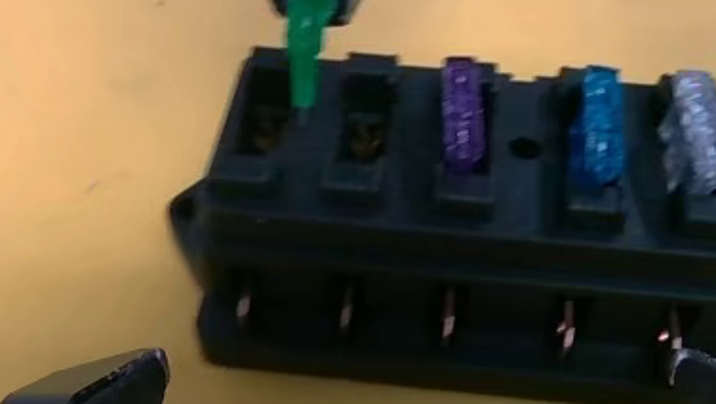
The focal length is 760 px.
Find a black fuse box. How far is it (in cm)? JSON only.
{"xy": [345, 258], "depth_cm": 10.6}
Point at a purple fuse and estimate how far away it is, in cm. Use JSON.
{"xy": [465, 140], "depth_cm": 10.3}
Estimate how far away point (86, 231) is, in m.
0.139
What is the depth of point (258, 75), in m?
0.114
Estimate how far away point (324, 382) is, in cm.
12.1
